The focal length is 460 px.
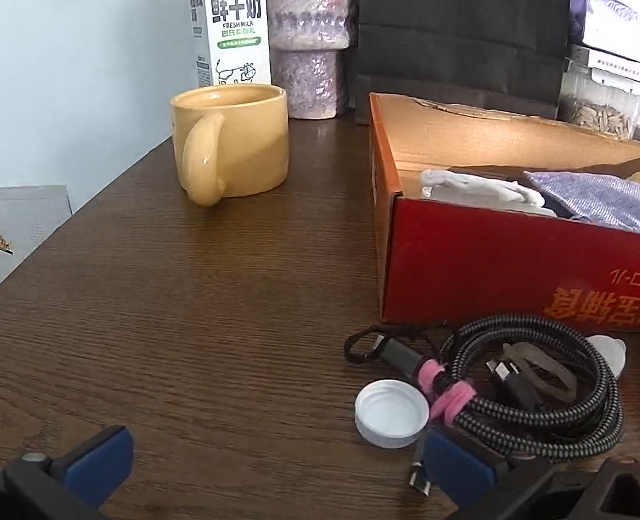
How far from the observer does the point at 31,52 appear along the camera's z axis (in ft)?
2.16

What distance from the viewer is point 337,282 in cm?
26.5

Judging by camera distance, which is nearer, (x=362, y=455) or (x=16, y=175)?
(x=362, y=455)

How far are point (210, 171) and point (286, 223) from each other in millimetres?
65

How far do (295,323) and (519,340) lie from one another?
11.3cm

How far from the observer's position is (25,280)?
0.26 metres

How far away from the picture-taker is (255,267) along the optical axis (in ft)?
0.91

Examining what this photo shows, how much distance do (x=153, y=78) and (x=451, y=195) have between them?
59.7 centimetres

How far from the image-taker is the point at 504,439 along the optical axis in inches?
5.86

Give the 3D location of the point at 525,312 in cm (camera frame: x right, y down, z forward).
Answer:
(10.6, 2.4, 21.8)

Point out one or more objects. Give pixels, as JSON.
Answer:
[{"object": "braided cable coil", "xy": [538, 397]}]

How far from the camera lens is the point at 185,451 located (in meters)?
0.16

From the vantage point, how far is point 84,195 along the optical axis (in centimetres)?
80.7

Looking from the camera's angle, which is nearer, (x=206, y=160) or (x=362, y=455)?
(x=362, y=455)

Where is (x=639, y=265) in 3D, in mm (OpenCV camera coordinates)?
(165, -3, 195)

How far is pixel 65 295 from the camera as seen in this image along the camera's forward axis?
25.0cm

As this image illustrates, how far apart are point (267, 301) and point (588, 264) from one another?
0.17 m

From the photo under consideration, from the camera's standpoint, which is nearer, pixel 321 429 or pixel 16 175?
pixel 321 429
